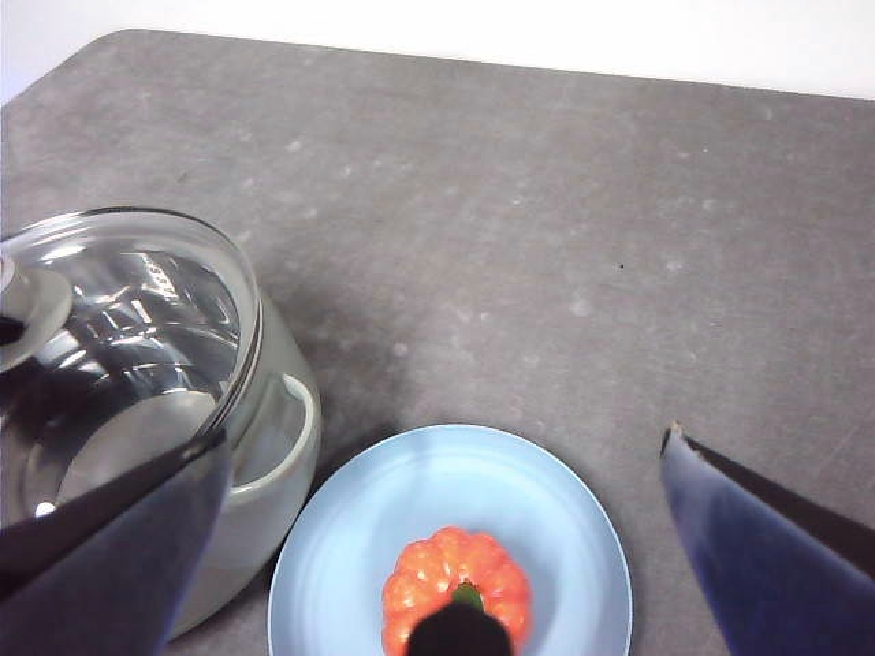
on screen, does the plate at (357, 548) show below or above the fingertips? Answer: The plate at (357, 548) appears below the fingertips in the picture.
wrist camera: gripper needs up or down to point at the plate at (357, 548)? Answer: Head down to aim at the plate at (357, 548).
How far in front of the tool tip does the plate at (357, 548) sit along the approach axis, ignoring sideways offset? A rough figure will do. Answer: Looks like 19 cm.
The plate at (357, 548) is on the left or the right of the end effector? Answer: Left, as far as I can tell.
